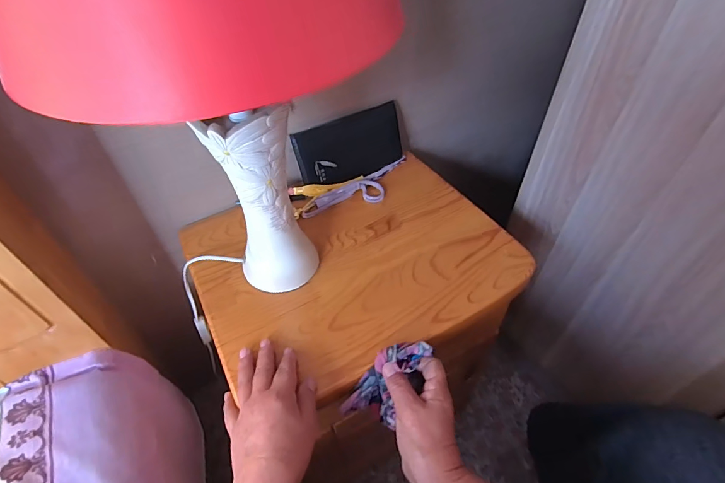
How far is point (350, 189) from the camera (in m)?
0.617
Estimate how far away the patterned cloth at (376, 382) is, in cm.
42.7
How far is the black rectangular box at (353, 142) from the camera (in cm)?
62.9
